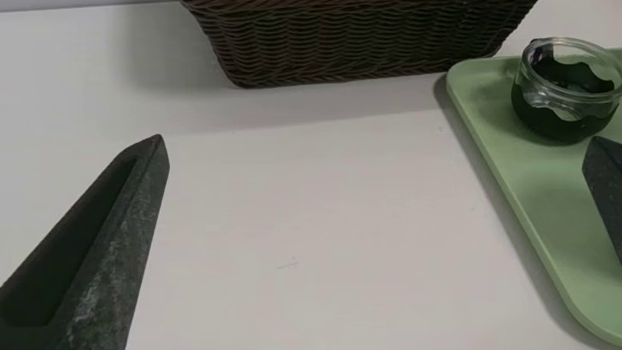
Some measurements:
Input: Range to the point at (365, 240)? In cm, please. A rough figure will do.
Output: approximately 34 cm
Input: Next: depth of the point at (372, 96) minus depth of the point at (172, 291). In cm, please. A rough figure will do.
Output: approximately 13 cm
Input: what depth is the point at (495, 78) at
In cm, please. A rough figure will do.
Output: approximately 45 cm
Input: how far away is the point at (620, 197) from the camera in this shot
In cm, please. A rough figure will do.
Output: approximately 10 cm
